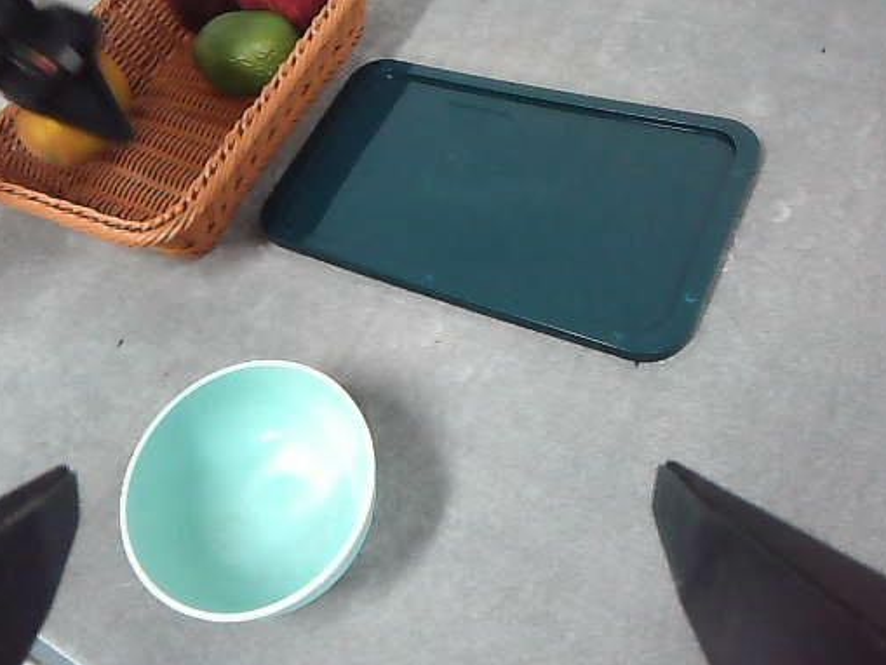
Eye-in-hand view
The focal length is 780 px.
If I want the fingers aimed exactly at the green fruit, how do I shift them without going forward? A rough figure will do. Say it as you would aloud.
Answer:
Left seventy-nine millimetres / up thirty-eight millimetres
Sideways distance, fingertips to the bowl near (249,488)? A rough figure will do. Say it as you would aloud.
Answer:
Left sixty millimetres
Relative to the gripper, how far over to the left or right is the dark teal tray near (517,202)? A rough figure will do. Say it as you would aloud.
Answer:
Right eighty-nine millimetres
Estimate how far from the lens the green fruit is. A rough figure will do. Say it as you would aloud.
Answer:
Five hundred fourteen millimetres
